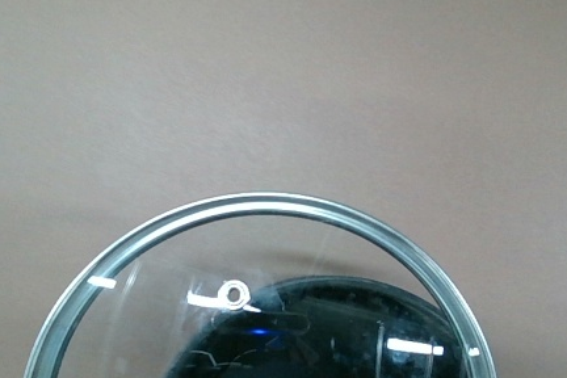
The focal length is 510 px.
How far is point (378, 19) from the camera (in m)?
0.32
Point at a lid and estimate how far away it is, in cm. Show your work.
Pixel: (235, 295)
Edges: (40, 332), (481, 336)
Size in the image = sqrt((481 - 40)**2 + (336 - 332)**2) = 441 px
Physical size ~ 16.0 cm
Distance from the camera = focal length * physical size / size in the image = 510 * 16.0 / 441 = 18.5 cm
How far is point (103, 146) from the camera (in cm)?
31.1
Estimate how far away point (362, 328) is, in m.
0.19
